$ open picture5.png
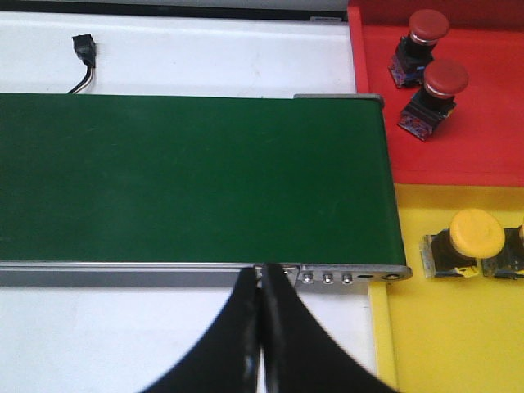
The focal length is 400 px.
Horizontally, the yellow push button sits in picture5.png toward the right.
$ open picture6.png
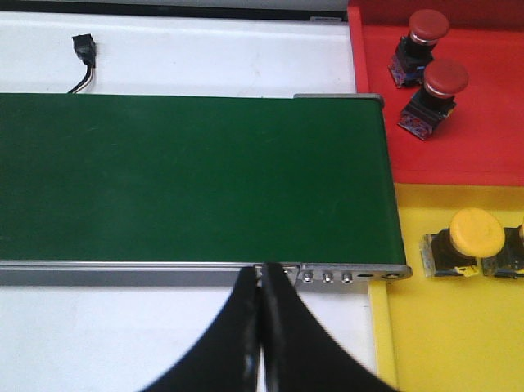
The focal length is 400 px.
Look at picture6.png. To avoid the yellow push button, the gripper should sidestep left.
